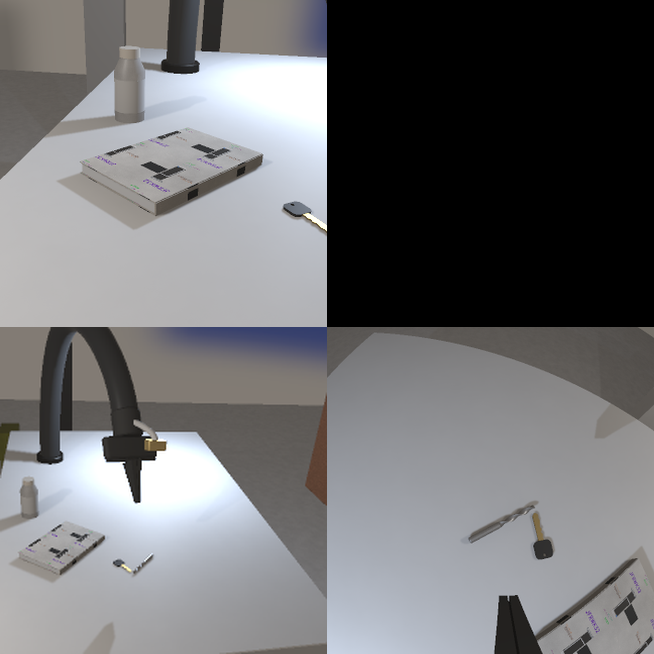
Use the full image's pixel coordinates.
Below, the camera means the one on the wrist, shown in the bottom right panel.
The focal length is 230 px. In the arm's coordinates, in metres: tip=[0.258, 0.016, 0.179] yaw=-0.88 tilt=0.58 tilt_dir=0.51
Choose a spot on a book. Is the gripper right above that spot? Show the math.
Book: at (603, 634)
Where the gripper would land: (484, 590)
Error right in the picture ≈ 0.142 m
Error up in the picture ≈ -0.063 m
Picture right, in the arm's axes = (cos(yaw), sin(yaw)) = (cos(-0.88), sin(-0.88)) = (0.637, -0.771)
Picture up, in the arm's axes = (-sin(yaw), cos(yaw)) = (0.771, 0.637)
Move = error right · picture right + error up · picture up = 0.142 · (0.637, -0.771) + (-0.063) · (0.771, 0.637) = (0.042, -0.150) m
Goal = tip + move = (0.258, 0.016) + (0.042, -0.150) = (0.300, -0.134) m
Length of the move = √(0.042² + (-0.150)²) = 0.156 m
Lined up (within 0.02 m)? 0.156 ≥ 0.02, so no
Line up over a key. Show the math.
Key: at (541, 543)
Where the gripper would land: (484, 590)
Error right in the picture ≈ 0.066 m
Error up in the picture ≈ 0.052 m
Picture right, in the arm's axes = (cos(yaw), sin(yaw)) = (cos(-0.88), sin(-0.88)) = (0.637, -0.771)
Picture up, in the arm's axes = (-sin(yaw), cos(yaw)) = (0.771, 0.637)
Move = error right · picture right + error up · picture up = 0.066 · (0.637, -0.771) + 0.052 · (0.771, 0.637) = (0.082, -0.018) m
Goal = tip + move = (0.258, 0.016) + (0.082, -0.018) = (0.340, -0.002) m
Length of the move = √(0.082² + (-0.018)²) = 0.084 m
Already lined up (within 0.02 m)? 0.084 ≥ 0.02, so no
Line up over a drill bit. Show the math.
Drill bit: at (498, 525)
Where the gripper would land: (484, 590)
Error right in the picture ≈ 0.015 m
Error up in the picture ≈ 0.072 m
Picture right, in the arm's axes = (cos(yaw), sin(yaw)) = (cos(-0.88), sin(-0.88)) = (0.637, -0.771)
Picture up, in the arm's axes = (-sin(yaw), cos(yaw)) = (0.771, 0.637)
Move = error right · picture right + error up · picture up = 0.015 · (0.637, -0.771) + 0.072 · (0.771, 0.637) = (0.065, 0.034) m
Goal = tip + move = (0.258, 0.016) + (0.065, 0.034) = (0.323, 0.050) m
Length of the move = √(0.065² + 0.034²) = 0.073 m
Already lined up (within 0.02 m)? 0.073 ≥ 0.02, so no
